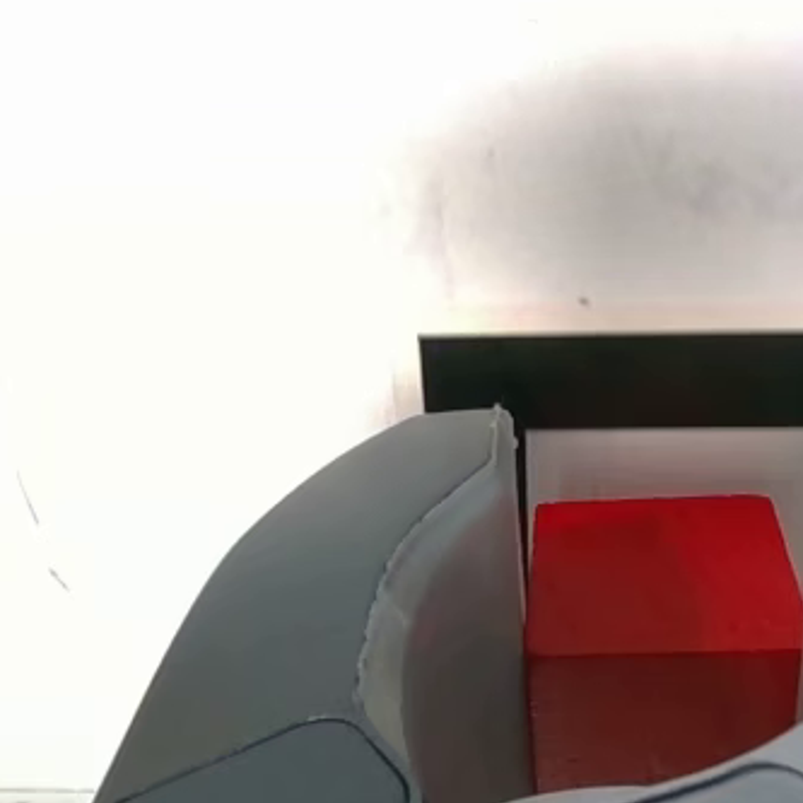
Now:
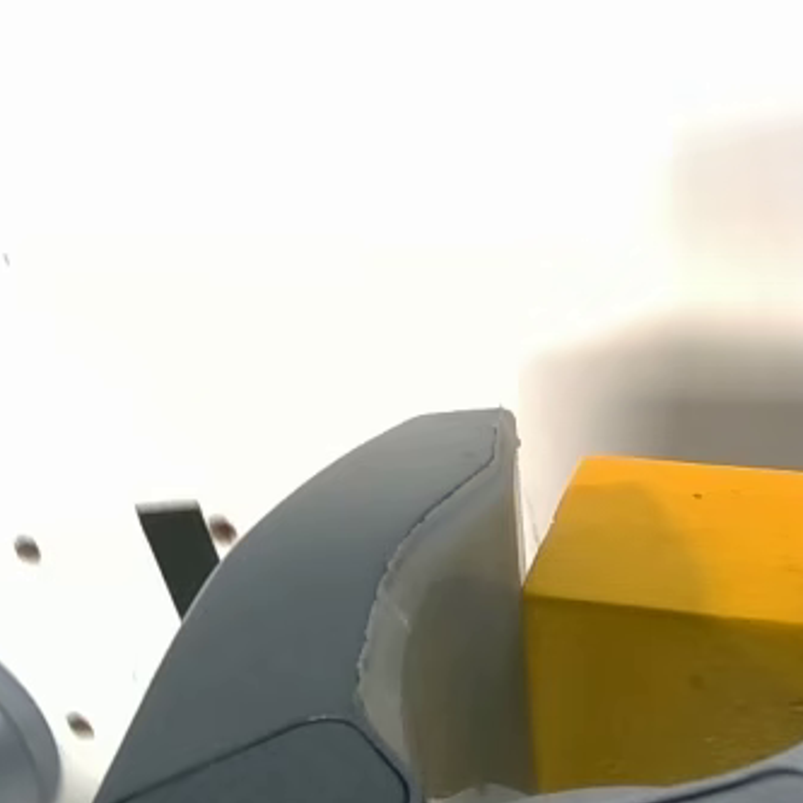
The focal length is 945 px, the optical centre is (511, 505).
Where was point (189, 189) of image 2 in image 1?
out of view
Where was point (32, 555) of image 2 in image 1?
out of view
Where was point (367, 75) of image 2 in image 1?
out of view
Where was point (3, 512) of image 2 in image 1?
out of view
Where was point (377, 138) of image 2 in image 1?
out of view
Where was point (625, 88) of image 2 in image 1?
out of view
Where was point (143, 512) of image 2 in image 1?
out of view
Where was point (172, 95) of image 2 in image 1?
out of view
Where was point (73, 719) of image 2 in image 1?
out of view
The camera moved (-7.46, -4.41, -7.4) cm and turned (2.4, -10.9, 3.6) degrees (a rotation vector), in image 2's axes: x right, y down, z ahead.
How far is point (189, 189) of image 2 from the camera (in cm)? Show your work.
In image 1: out of view, so can't triangulate
Depth by eye: about 21.6 cm
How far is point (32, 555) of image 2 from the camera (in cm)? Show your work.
In image 1: out of view, so can't triangulate
Depth by eye: about 27.6 cm
